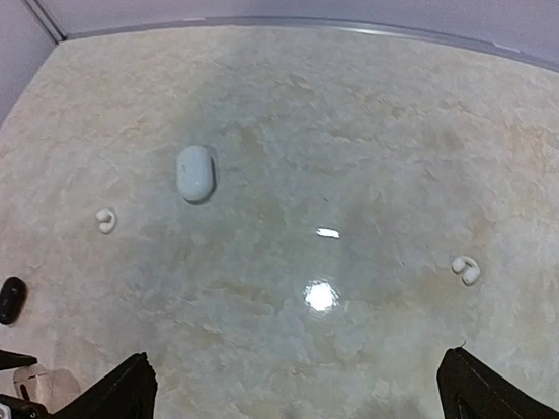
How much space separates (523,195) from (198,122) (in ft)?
1.272

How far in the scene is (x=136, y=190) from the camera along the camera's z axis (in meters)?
0.392

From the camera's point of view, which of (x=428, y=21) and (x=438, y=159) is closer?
(x=438, y=159)

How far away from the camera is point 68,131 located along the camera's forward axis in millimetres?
467

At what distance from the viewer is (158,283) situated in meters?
0.338

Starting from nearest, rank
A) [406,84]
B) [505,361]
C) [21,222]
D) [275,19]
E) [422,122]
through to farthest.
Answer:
[505,361] < [422,122] < [406,84] < [21,222] < [275,19]

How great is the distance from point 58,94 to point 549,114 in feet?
2.549

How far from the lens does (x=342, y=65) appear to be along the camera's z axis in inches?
16.34

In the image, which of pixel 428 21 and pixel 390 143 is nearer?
pixel 390 143

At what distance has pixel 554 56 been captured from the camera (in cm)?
37.1

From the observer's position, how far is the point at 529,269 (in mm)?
273

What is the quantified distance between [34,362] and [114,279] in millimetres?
130

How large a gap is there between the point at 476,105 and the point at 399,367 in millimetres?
309

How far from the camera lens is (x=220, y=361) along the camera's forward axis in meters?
0.296

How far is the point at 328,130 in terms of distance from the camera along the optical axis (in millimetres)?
376

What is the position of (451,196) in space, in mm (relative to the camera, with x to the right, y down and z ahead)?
(173, -12, 319)

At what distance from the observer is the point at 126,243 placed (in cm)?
36.5

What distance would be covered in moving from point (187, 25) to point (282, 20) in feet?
0.553

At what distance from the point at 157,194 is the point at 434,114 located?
0.334 m

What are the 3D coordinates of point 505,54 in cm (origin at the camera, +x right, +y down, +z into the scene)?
(32.1, -22.0, 38.3)

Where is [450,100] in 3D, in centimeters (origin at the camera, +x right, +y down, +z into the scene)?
(20.4, -13.0, 36.6)

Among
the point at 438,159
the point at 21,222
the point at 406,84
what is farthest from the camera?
the point at 21,222

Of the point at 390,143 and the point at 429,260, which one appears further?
the point at 390,143
